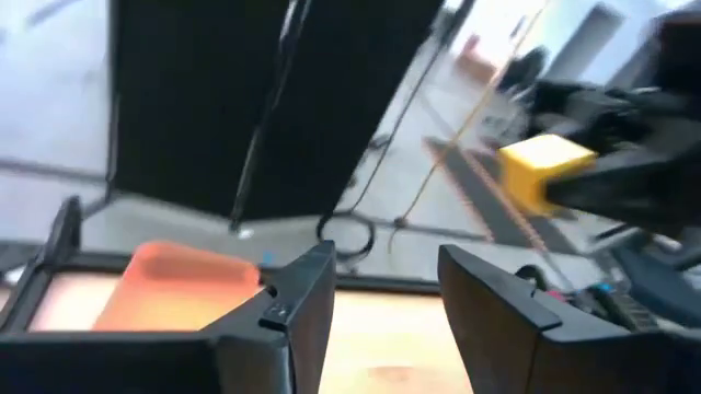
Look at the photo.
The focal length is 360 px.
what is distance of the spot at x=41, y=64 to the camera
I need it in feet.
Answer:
6.7 feet
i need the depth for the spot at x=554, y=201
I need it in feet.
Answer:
0.6 feet
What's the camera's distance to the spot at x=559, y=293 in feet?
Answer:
2.3 feet
